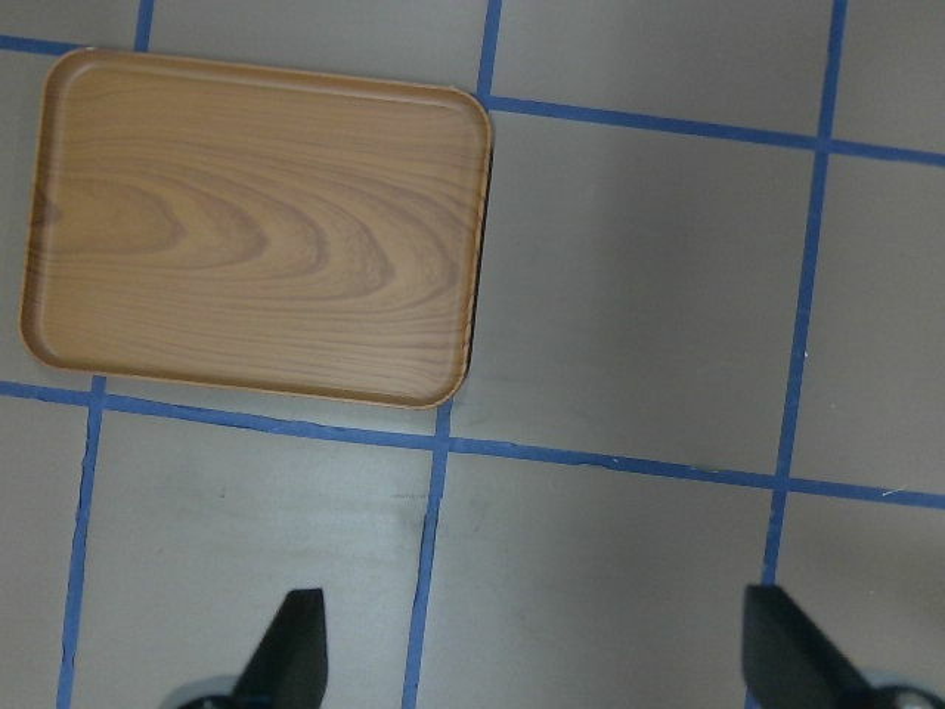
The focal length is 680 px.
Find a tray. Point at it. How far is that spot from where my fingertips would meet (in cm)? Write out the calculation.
Where the fingertips would meet: pixel (529, 602), depth ≈ 16.0 cm
Tray: pixel (254, 228), depth ≈ 47.7 cm
Forward = object depth − fingertip depth = 47.7 − 16.0 = 31.7 cm
Right of the fingertips ≈ -16.9 cm
Down from the fingertips ≈ -14.6 cm
Straight-line distance = √(forward² + right² + down²) = √(31.7² + (-16.9)² + (-14.6)²) = 38.8 cm
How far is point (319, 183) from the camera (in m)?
0.477
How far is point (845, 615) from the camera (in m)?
0.486
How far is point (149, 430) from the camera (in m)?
0.480
